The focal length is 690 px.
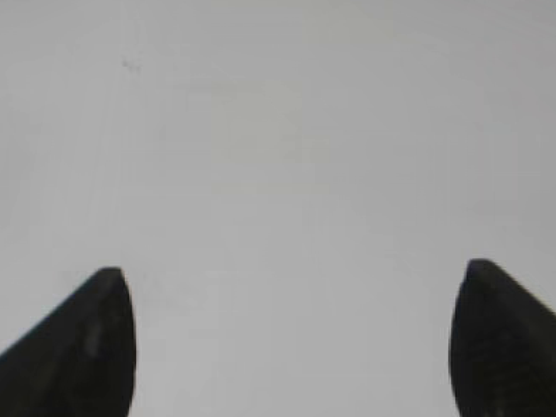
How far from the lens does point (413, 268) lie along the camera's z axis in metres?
0.367

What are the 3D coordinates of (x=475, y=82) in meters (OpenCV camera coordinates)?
(0.130, -0.082, 0.449)

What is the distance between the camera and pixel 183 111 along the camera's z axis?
423 millimetres

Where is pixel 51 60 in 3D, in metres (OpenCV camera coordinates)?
(-0.142, -0.094, 0.442)

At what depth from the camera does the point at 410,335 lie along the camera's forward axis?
0.345 meters

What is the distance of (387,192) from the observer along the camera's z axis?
39.4 cm

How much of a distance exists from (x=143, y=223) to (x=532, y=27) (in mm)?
306

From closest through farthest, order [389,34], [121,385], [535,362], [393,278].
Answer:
1. [535,362]
2. [121,385]
3. [393,278]
4. [389,34]

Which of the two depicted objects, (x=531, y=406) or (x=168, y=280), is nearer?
(x=531, y=406)

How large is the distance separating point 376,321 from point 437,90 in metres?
0.172

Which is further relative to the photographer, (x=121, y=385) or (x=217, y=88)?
(x=217, y=88)

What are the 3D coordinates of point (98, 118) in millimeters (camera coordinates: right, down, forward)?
(-106, -54, 417)

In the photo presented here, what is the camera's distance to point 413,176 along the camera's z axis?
0.402 metres

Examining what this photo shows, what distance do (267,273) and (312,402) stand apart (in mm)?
70

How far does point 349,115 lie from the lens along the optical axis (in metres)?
0.427

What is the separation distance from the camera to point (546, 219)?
1.275 ft

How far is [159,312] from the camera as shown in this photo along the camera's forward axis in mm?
347

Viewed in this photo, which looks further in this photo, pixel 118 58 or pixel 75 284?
pixel 118 58

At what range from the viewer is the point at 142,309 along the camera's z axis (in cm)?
34.7

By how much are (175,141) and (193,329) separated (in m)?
0.121

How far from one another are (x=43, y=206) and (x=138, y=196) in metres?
0.049

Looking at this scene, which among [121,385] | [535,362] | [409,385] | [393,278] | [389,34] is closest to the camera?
[535,362]

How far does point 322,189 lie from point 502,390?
11.65 inches
